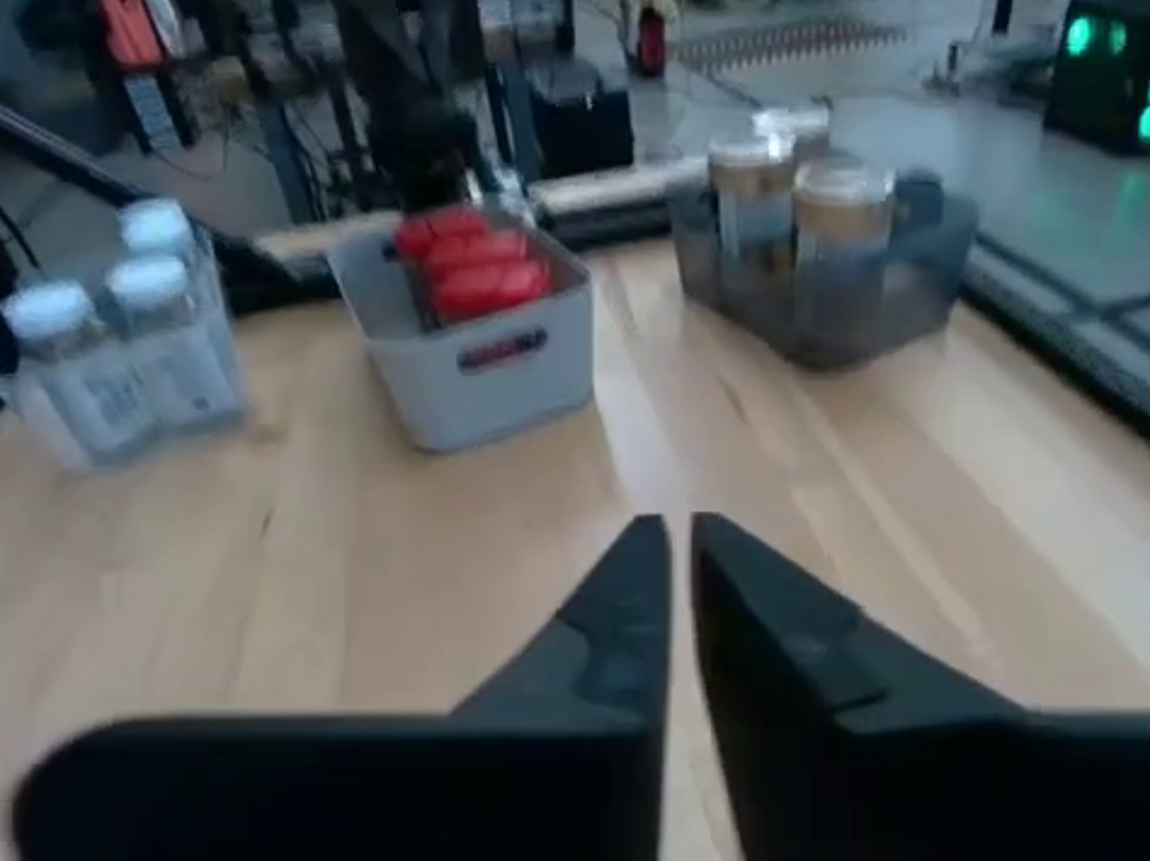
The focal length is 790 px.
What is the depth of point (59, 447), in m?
0.519
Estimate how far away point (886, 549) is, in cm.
37.7
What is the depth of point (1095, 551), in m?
0.362
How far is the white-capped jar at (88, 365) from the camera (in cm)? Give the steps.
Actual size: about 5.6 cm
Edge pixels: (44, 394), (119, 345)
Size in the image = sqrt((119 - 44)^2 + (394 - 345)^2) = 90 px
Depth = focal length * actual size / size in the image = 790 * 5.6 / 90 = 49.2 cm
